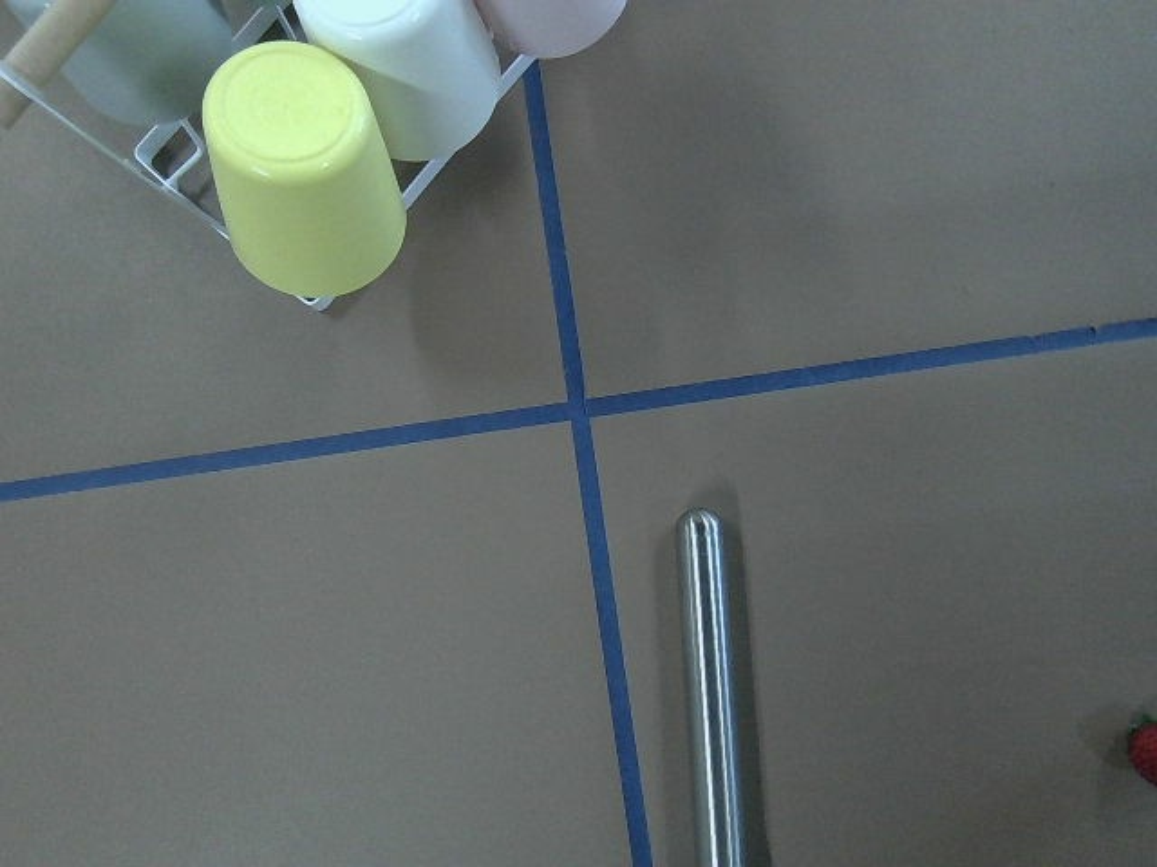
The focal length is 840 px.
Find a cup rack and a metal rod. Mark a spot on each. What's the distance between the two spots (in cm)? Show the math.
Cup rack: pixel (150, 163), depth ~ 45.5 cm
Metal rod: pixel (700, 531), depth ~ 41.4 cm
Difference in the image plane ~ 35.1 cm
Depth difference = 45.5 - 41.4 = 4.1 cm
Distance = sqrt(difference in the image plane**2 + depth difference**2) = sqrt(35.1**2 + 4.1**2) = 35.3 cm
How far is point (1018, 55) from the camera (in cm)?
44.1
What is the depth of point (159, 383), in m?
0.449
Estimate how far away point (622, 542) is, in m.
0.431
